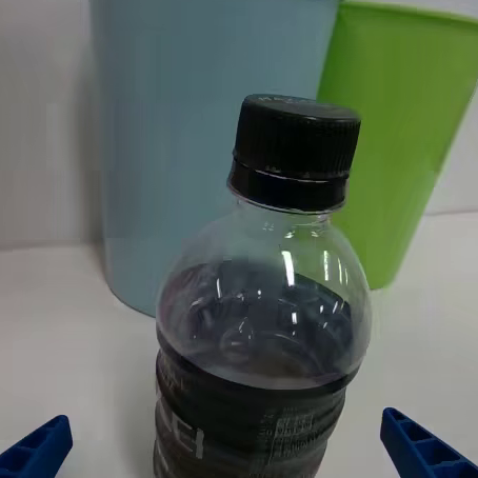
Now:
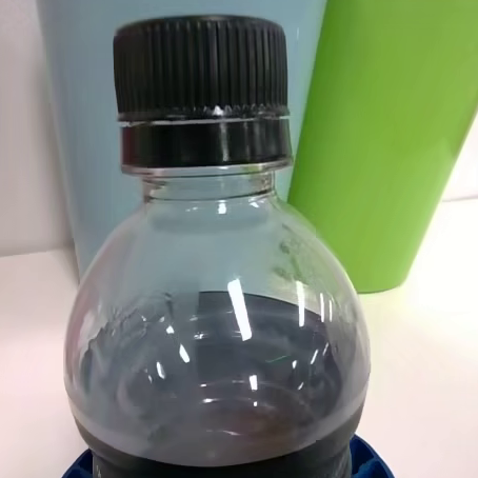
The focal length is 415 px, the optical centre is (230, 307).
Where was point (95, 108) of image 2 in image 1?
[139, 121]
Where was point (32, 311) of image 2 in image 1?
[65, 294]
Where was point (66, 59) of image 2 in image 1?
[118, 80]
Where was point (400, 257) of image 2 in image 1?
[389, 258]
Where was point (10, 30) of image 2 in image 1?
[58, 51]
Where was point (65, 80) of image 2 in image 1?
[115, 97]
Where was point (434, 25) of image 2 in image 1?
[419, 63]
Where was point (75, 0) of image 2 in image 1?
[131, 36]
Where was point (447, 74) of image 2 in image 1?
[430, 102]
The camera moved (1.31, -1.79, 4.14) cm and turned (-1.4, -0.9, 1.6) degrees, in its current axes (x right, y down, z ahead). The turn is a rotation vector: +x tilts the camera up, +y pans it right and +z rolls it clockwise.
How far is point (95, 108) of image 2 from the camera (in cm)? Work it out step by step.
Same point in image 1: (139, 121)
Lens distortion: small
Corrected for the turn = (139, 121) rotated by (1.4, 0.9, -1.6) degrees = (139, 112)
Shift in x = 139 - 95 = 44 px
Pixels from centre = 139 - 230 = -91 px
Depth = (focal length × move right - pixels from centre × move ahead) / shift = (415 × 1.31 - (-91) × 4.14) / 44 = (543.65 - (-376.74)) / 44 = 920.39 / 44 = 20.9 cm
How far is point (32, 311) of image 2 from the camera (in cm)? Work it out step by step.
Same point in image 1: (65, 294)
Lens distortion: small
Corrected for the turn = (65, 294) rotated by (1.4, 0.9, -1.6) degrees = (72, 288)
Shift in x = 72 - 32 = 40 px
Pixels from centre = 72 - 230 = -158 px
Depth = (focal length × move right - pixels from centre × move ahead) / shift = (415 × 1.31 - (-158) × 4.14) / 40 = (543.65 - (-654.12)) / 40 = 1197.77 / 40 = 29.9 cm
